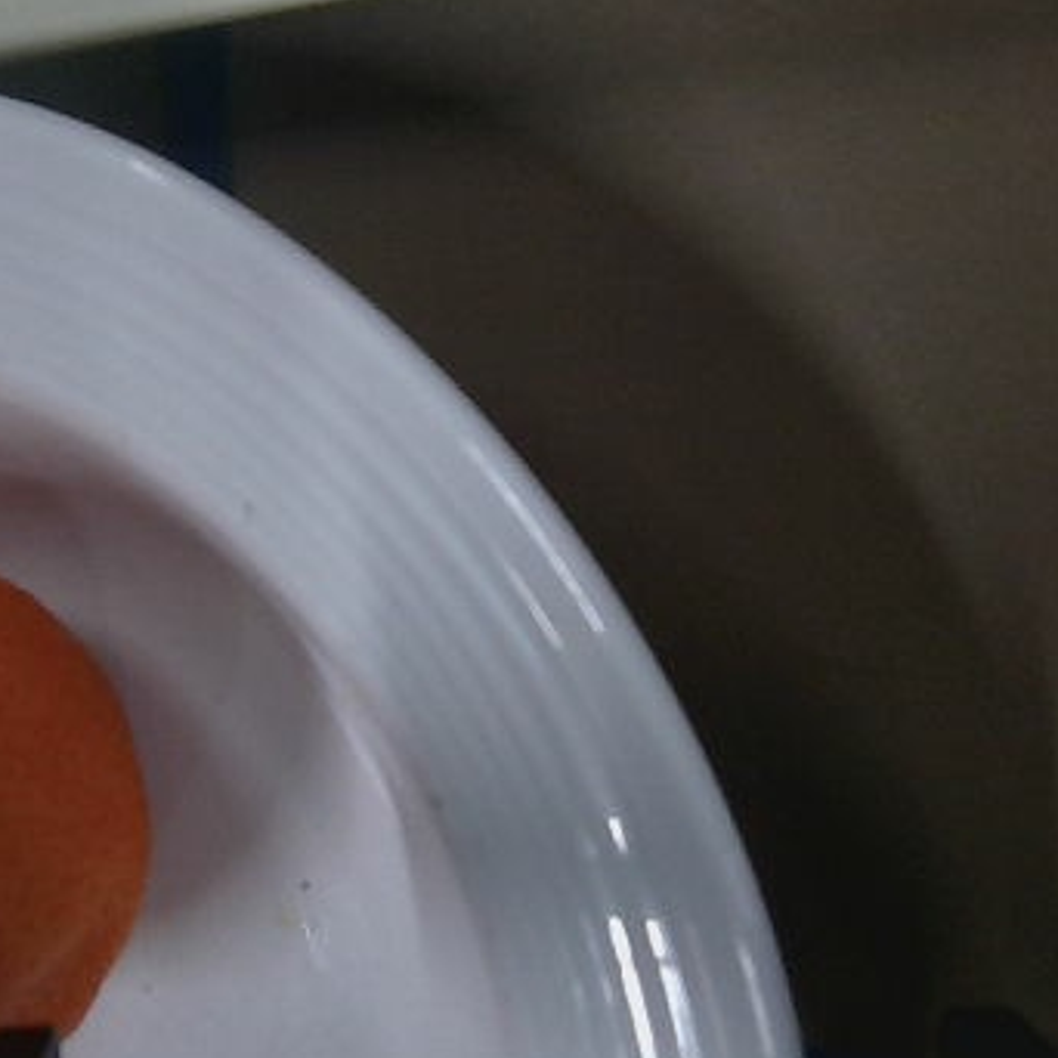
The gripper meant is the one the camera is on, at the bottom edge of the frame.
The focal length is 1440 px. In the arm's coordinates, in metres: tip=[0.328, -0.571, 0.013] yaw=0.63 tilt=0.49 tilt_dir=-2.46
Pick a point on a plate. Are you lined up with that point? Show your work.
Plate: pixel (437, 1010)
Where the gripper would land: (492, 1050)
Error right in the image: about -0.009 m
Error up in the image: about 0.001 m
Image right, in the arm's axes = (cos(yaw), sin(yaw)) = (cos(0.63), sin(0.63)) = (0.808, 0.589)
Image up, in the arm's axes = (-sin(yaw), cos(yaw)) = (-0.589, 0.808)
Move = error right * image right + error up * image up = -0.009 * (0.808, 0.589) + 0.001 * (-0.589, 0.808) = (-0.008, -0.004) m
New position = tip + move = (0.328, -0.571) + (-0.008, -0.004) = (0.320, -0.575) m
Distance to move = sqrt((-0.008)^2 + (-0.004)^2) = 0.009 m
Lined up (within 0.02 m)? 0.009 < 0.02, so yes
